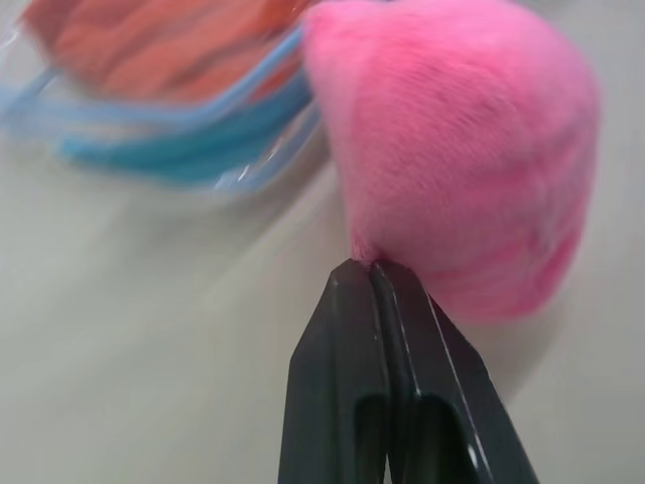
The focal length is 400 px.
I'm wondering how far the surface at (536, 179) is from the surface at (463, 285).
around 0.029 meters
Along the viewing direction, how far away is the surface at (383, 364)?
around 0.060 meters
Given the surface at (463, 285) and the surface at (466, 101), return the one closer to the camera.
the surface at (466, 101)
What's the as-the-crow-flies distance from the surface at (368, 103) to the surface at (466, 101)?
around 0.018 meters
please estimate depth for the surface at (536, 179)
around 0.075 meters
What's the depth to the surface at (428, 115)?
around 0.071 meters
